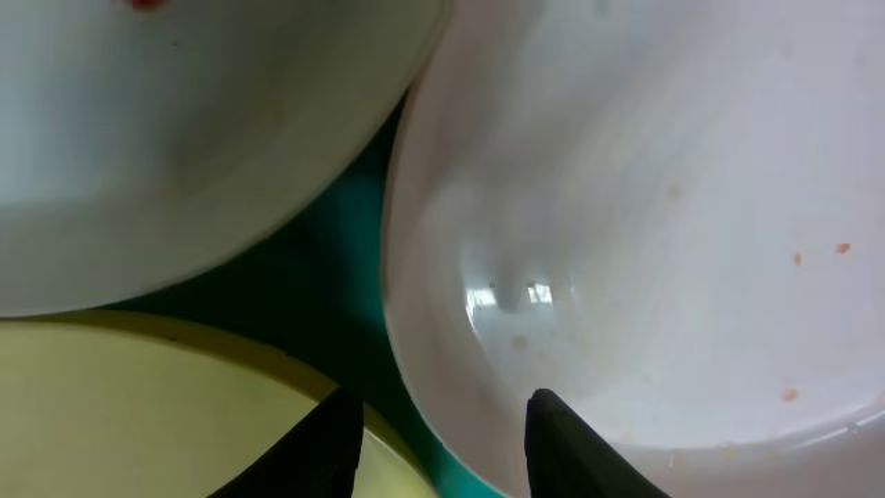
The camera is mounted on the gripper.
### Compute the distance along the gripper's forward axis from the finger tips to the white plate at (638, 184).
2.2 centimeters

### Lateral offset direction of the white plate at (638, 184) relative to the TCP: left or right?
Right

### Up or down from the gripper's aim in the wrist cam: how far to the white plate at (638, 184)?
Up 4.3 centimeters

